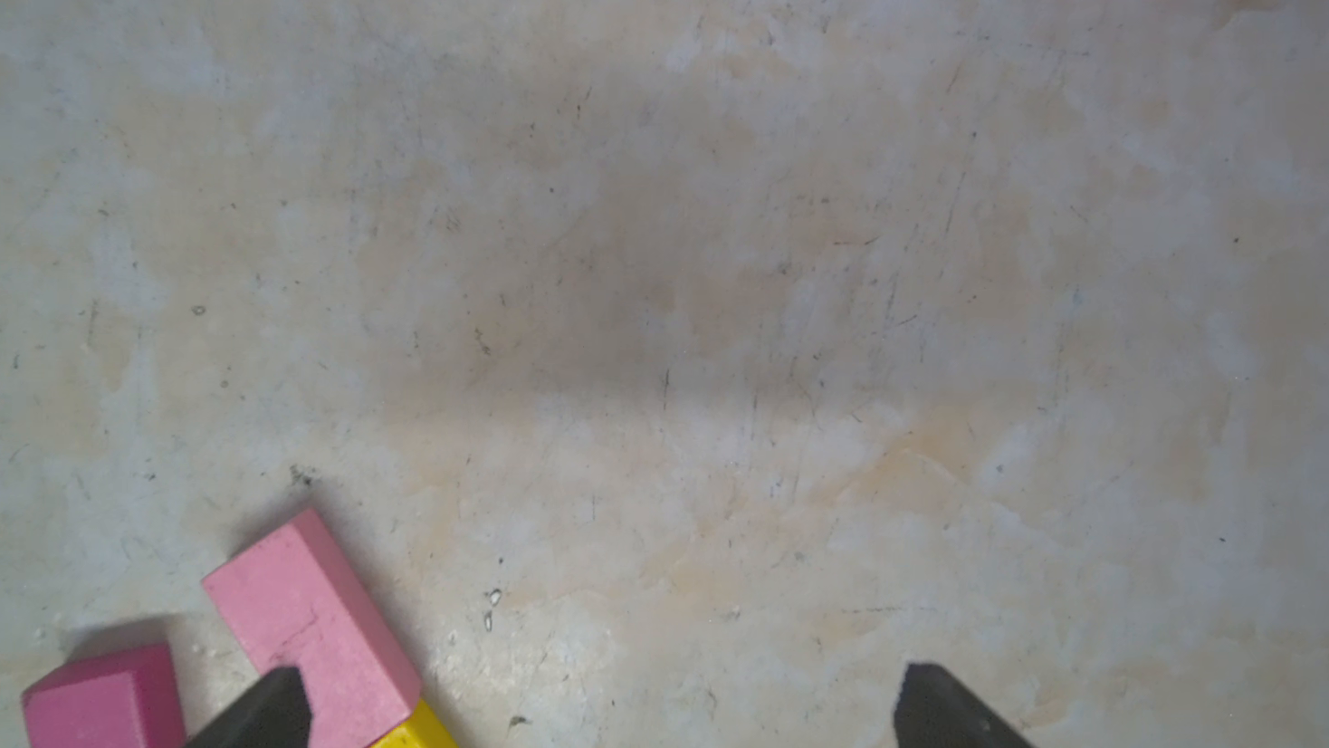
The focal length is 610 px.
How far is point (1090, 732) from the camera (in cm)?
20.2
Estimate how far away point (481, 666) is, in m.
0.179
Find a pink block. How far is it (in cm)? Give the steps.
Pixel: (297, 608)
Endpoints: (256, 543), (380, 737)
Size in the image = sqrt((380 - 256)^2 + (737 - 543)^2) = 230 px
True size: about 5.9 cm
Distance = focal length * true size / size in the image = 610 * 5.9 / 230 = 15.6 cm
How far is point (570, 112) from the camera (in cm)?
17.9
